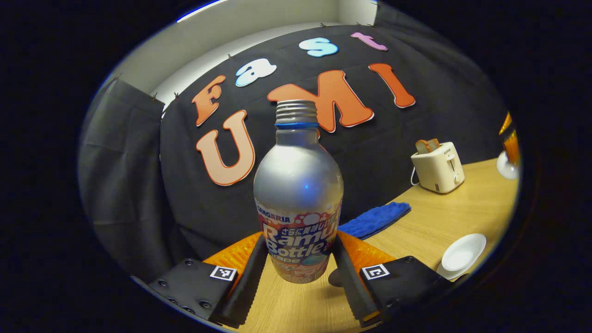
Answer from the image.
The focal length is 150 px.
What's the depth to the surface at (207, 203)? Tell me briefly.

The surface at (207, 203) has a depth from the camera of 55.8 cm.

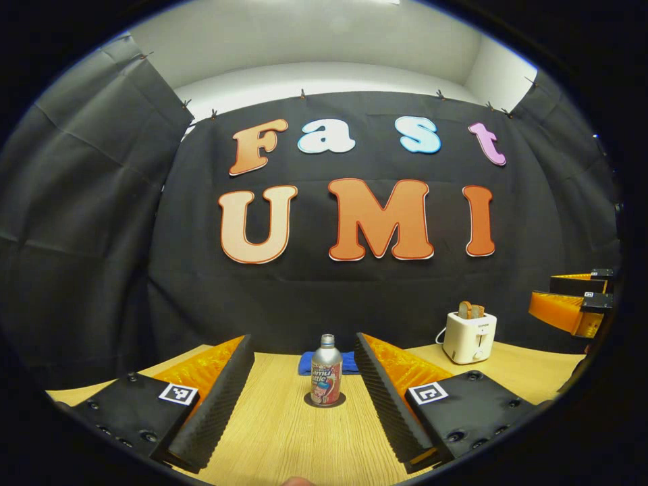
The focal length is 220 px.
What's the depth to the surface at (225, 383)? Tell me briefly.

The surface at (225, 383) has a depth from the camera of 7.9 cm.

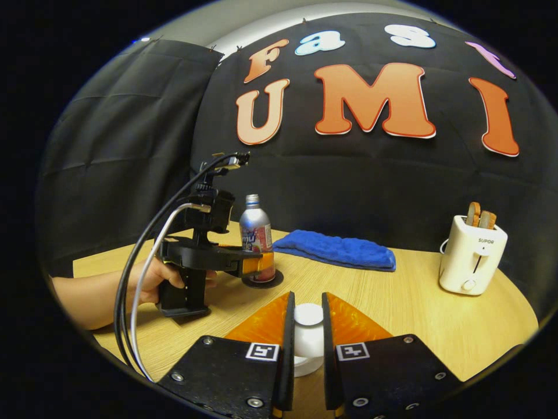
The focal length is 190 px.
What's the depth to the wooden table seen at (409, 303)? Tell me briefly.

The wooden table seen at (409, 303) has a depth from the camera of 23.2 cm.

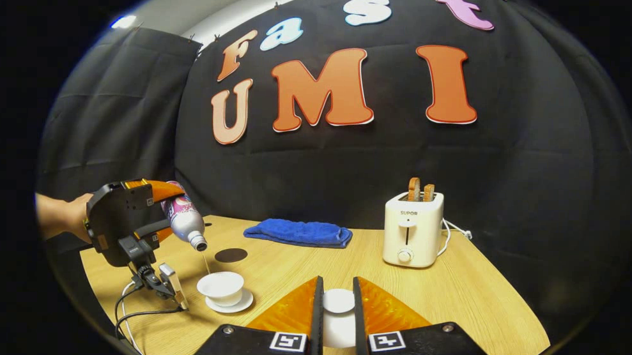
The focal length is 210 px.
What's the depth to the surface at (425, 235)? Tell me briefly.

The surface at (425, 235) has a depth from the camera of 33.6 cm.

